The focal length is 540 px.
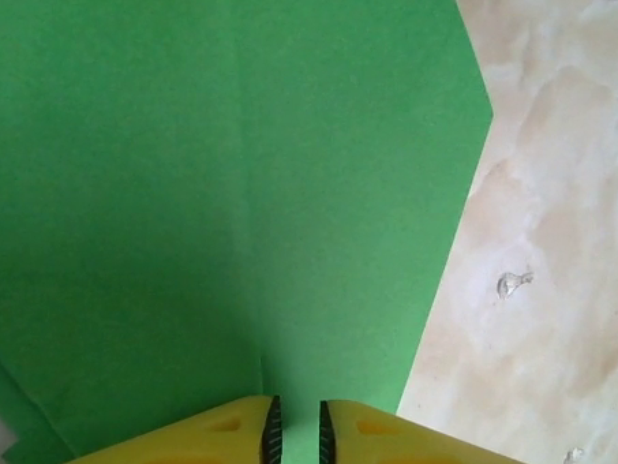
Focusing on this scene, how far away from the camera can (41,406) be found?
7.4 centimetres

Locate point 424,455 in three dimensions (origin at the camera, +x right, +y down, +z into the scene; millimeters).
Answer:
(15, 29, 71)

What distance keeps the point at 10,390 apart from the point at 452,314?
89 millimetres

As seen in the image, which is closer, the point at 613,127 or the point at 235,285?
the point at 235,285

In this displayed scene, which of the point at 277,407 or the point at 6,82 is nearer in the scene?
the point at 6,82

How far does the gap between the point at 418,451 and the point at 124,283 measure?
4.7 cm

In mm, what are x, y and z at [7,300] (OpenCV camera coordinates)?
(-40, 9, 70)

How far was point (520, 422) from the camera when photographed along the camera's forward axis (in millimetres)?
146

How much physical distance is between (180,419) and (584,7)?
13.4 cm

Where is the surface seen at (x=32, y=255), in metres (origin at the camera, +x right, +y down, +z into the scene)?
(-0.037, 0.003, 0.070)

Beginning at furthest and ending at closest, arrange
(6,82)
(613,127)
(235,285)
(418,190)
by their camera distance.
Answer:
(613,127), (418,190), (235,285), (6,82)

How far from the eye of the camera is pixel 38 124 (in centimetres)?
6.8

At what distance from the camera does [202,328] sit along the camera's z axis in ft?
0.28

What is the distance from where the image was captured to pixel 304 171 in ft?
0.30

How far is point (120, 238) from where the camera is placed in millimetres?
76

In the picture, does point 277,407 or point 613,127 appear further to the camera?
point 613,127

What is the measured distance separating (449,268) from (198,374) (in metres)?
0.06

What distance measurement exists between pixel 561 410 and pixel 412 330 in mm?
74

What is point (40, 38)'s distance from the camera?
0.219ft

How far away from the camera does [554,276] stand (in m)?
0.14

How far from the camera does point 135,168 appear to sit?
2.97 inches

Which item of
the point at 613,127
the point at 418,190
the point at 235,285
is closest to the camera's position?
the point at 235,285
